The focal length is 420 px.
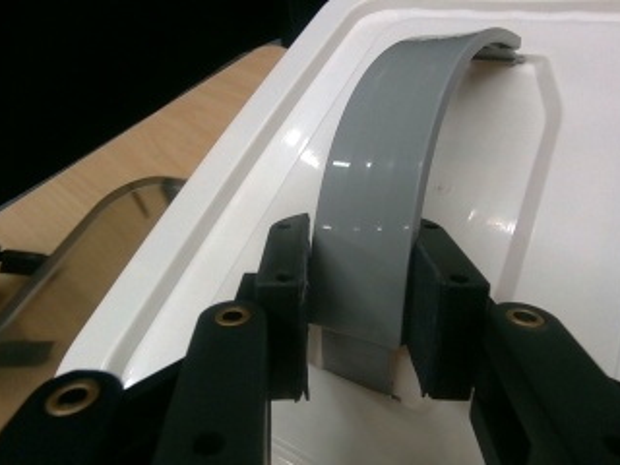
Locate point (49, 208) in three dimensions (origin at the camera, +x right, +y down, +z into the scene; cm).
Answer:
(-28.8, -2.7, 46.4)

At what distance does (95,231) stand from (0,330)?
0.231ft

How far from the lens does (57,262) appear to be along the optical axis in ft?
0.76

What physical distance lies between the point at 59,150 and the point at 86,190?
404 millimetres

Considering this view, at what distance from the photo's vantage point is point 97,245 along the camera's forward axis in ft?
0.84

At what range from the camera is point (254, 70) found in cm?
59.7

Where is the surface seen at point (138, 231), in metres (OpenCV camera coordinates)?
(-0.114, -0.001, 0.280)

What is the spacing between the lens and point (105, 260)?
266mm

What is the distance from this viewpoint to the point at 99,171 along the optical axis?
1.621 feet

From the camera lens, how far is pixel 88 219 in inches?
9.88

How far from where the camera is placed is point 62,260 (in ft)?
0.77

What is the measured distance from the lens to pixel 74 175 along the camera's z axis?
0.50 m

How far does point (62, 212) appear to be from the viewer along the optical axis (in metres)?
0.46

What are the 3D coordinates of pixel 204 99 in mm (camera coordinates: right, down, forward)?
(-142, -178, 564)
